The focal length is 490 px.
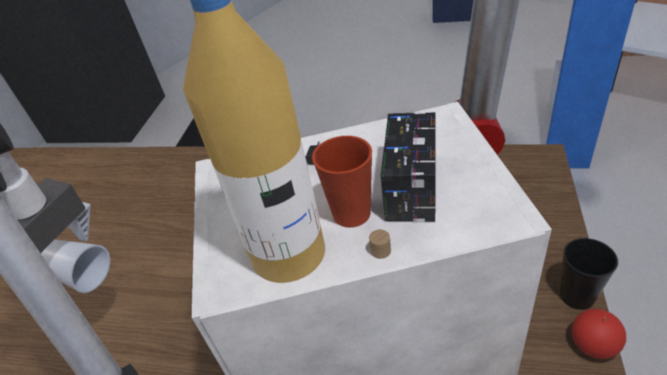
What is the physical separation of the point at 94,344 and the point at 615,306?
5.269 ft

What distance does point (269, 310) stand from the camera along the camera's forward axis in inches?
21.16

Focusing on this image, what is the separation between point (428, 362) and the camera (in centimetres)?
68.3

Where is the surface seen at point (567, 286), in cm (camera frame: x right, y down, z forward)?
(39.4, 16.7, 83.1)

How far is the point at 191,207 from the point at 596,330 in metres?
0.880

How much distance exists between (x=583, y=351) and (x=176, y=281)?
2.508 feet

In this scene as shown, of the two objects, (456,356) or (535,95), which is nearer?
(456,356)

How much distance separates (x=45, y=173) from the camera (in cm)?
138.0

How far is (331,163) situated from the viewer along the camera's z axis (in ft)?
1.907

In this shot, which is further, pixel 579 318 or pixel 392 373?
pixel 579 318

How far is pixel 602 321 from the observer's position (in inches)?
29.82

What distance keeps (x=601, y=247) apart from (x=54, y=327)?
81.2 centimetres

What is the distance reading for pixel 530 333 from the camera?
0.835 m

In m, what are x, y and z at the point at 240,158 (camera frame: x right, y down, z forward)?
(-0.080, -0.025, 0.424)

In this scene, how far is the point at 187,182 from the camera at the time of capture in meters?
1.263

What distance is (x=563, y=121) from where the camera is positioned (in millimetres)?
1978

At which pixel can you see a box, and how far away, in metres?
(409, 167), 0.542 metres

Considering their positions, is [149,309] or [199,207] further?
[149,309]

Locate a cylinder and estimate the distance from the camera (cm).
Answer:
[380, 243], 53.3 cm

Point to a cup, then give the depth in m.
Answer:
(85, 266), 0.862 m
